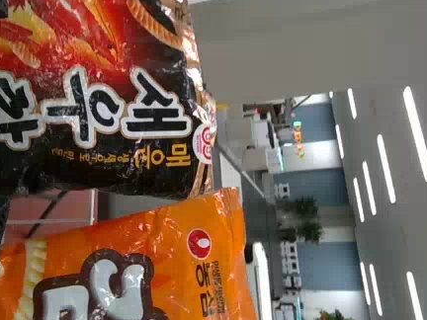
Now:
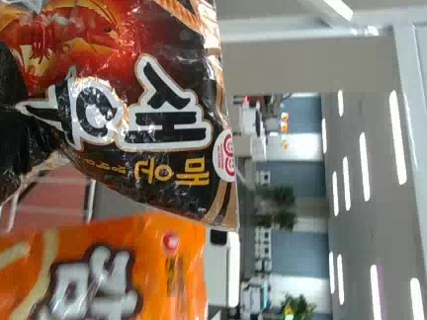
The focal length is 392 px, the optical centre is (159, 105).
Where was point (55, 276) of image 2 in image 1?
[42, 303]
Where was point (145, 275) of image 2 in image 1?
[170, 289]
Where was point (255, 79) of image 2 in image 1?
[265, 83]
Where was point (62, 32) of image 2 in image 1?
moved
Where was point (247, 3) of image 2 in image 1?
[249, 4]
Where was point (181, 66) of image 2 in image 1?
moved
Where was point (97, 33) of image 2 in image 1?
moved
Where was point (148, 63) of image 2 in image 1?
moved
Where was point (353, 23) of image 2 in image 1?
out of view
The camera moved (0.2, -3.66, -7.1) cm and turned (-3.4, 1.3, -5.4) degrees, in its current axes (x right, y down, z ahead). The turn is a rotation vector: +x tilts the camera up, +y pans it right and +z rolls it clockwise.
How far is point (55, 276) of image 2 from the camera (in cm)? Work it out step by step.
Same point in image 1: (42, 303)
Lens distortion: small
Without the rotation = (42, 303) rotated by (3.4, -1.3, 5.4) degrees = (19, 264)
Disparity in x = 19 − 55 = -36 px
Pixels from centre = 19 − 159 = -140 px
Depth = (focal length × move right − pixels from centre × move ahead) / disparity = (392 × 0.2 − (-140) × (-7.1)) / (-36) = (78.4 − 994) / (-36) = -915.6 / (-36) = 25.4 cm
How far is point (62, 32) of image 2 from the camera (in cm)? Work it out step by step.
Same point in image 1: it moved, so can't triangulate
Depth ≈ 15.3 cm
